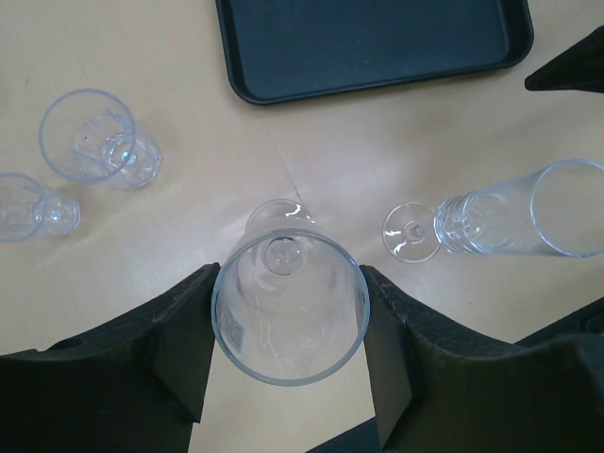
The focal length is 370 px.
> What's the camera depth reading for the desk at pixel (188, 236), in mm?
406 mm
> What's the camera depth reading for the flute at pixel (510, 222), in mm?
199 mm
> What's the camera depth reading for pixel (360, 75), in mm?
423 mm
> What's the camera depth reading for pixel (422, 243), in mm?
415 mm
